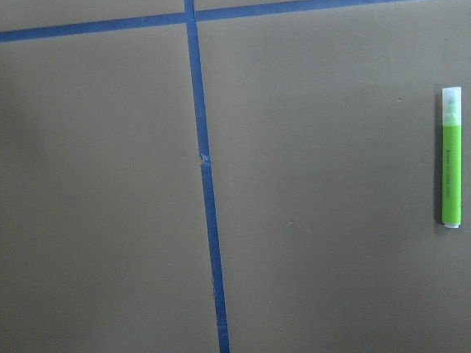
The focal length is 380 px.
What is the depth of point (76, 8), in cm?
36.0
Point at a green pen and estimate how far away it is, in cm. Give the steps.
Location: (451, 157)
Endpoints: (451, 87), (451, 227)
Size in pixels = 227 - 87 = 140 px
Actual size ≈ 13.5 cm
Distance = focal length * actual size / size in pixels = 380 * 13.5 / 140 = 36.6 cm
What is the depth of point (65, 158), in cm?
36.8
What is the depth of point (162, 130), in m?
0.367
